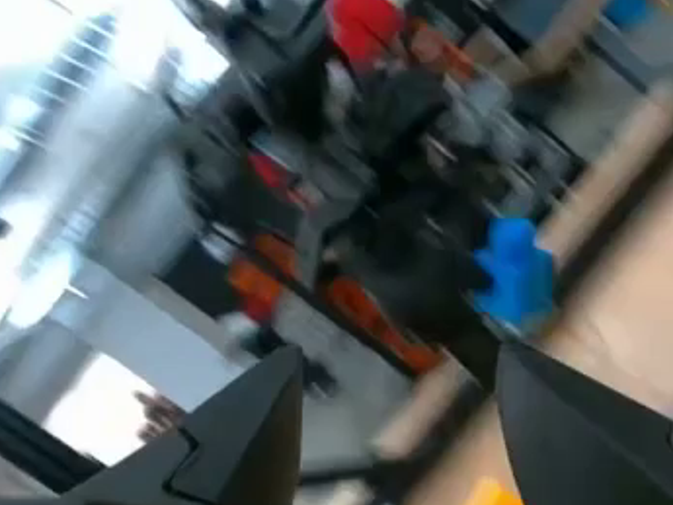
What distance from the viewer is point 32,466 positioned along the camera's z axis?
24.68 inches

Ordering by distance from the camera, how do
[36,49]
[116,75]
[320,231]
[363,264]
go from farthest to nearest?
[116,75] → [36,49] → [363,264] → [320,231]

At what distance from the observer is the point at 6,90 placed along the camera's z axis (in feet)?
12.110

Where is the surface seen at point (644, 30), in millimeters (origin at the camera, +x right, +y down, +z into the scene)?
(1600, -1155, 3267)

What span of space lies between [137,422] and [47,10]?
8.869 ft

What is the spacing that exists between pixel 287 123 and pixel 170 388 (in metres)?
4.261

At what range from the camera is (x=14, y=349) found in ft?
14.098

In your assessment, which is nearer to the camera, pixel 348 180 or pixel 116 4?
pixel 348 180

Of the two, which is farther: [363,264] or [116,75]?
[116,75]

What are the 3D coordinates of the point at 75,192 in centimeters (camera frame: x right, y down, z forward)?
(-167.8, -38.7, 403.5)

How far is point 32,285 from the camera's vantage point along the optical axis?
4090 millimetres

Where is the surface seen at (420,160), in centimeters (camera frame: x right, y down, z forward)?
(5.6, -6.1, 42.0)

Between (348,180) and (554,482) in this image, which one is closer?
(554,482)

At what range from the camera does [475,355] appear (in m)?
0.644

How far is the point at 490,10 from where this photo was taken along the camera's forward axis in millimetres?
2194

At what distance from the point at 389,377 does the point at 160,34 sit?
9.069ft

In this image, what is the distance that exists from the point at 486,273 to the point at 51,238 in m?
4.165

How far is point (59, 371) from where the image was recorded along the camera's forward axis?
4.316 meters

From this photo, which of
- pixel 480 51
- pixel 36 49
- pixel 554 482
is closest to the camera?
pixel 554 482

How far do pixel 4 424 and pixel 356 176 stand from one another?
46.6 cm

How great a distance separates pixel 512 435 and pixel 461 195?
0.330 m

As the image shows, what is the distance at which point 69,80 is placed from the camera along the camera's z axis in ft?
12.665

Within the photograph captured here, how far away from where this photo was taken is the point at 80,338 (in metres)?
4.322
